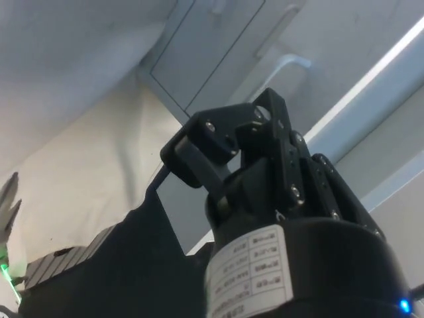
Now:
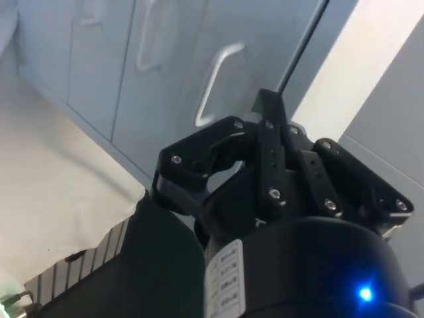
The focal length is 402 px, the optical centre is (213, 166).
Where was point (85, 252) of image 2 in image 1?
[71, 249]
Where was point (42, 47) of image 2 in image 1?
[180, 60]
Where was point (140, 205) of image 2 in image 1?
[131, 214]
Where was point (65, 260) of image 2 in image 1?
[54, 254]
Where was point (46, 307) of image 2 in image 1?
hidden
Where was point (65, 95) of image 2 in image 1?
[185, 104]
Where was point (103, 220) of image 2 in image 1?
[103, 221]
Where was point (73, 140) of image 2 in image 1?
[131, 140]
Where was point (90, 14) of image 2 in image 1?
[256, 51]
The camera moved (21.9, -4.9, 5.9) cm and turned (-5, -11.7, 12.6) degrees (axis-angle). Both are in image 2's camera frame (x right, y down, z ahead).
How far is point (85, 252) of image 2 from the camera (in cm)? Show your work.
Same point in image 1: (71, 249)
Lens distortion: small
Corrected for the turn = (71, 249) rotated by (5, 11.7, -12.6) degrees = (175, 229)
Parallax in x = 175 − 85 = 90 px
Pixels from centre = 175 − 213 = -38 px
Depth = (focal length × move right − pixels from centre × move ahead) / parallax = (402 × 21.9 − (-38) × 5.9) / 90 = (8803.8 − (-224.2)) / 90 = 9028 / 90 = 100.3 cm
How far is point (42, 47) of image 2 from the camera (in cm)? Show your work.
Same point in image 1: (180, 60)
Lens distortion: small
Corrected for the turn = (180, 60) rotated by (5, 11.7, -12.6) degrees = (235, 23)
Parallax in x = 235 − 42 = 193 px
Pixels from centre = 235 − 213 = 22 px
Depth = (focal length × move right − pixels from centre × move ahead) / parallax = (402 × 21.9 − 22 × 5.9) / 193 = (8803.8 − 129.8) / 193 = 8674 / 193 = 44.9 cm
